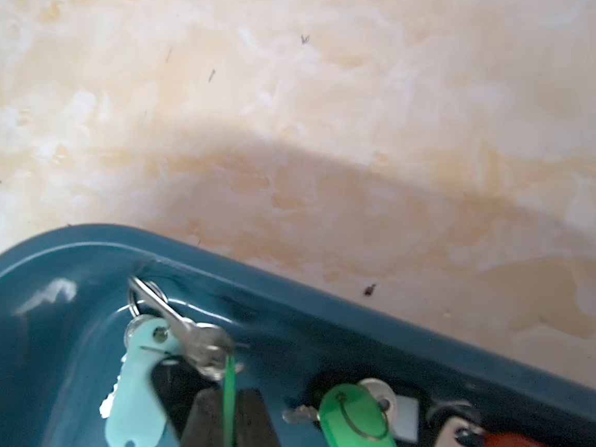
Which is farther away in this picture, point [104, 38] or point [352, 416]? point [104, 38]
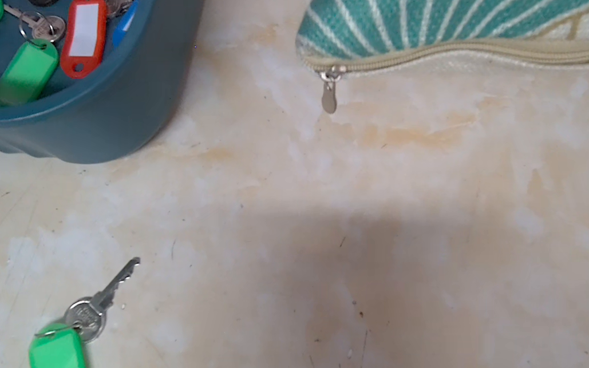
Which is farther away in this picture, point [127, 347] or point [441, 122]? point [441, 122]
